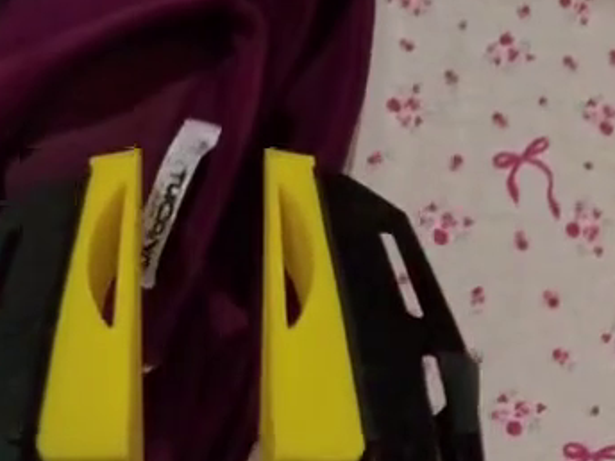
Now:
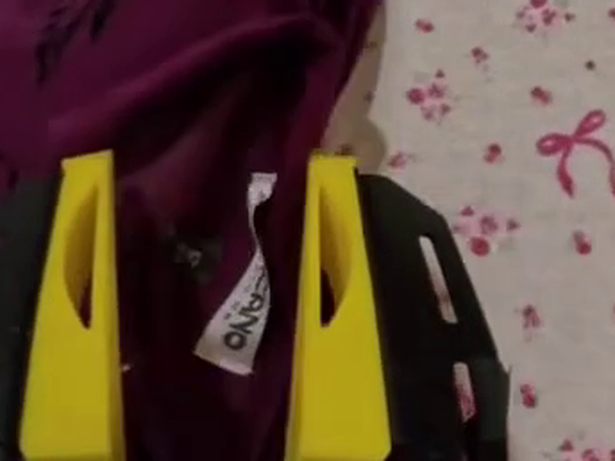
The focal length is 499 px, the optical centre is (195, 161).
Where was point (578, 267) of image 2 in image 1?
[517, 259]
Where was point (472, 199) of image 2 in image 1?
[436, 197]
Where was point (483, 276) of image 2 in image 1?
[444, 266]
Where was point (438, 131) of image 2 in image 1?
[411, 138]
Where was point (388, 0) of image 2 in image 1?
[377, 18]
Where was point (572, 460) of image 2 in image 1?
[507, 410]
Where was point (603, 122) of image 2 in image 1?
[547, 148]
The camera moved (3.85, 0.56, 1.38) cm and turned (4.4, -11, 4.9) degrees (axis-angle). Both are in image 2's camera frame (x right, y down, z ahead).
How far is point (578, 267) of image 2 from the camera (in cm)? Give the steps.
Match in image 1: (517, 259)
Lens distortion: too large to triangulate
Depth ≈ 11.3 cm
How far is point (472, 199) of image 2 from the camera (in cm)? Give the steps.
Match in image 1: (436, 197)
Lens distortion: too large to triangulate
Depth ≈ 13.8 cm
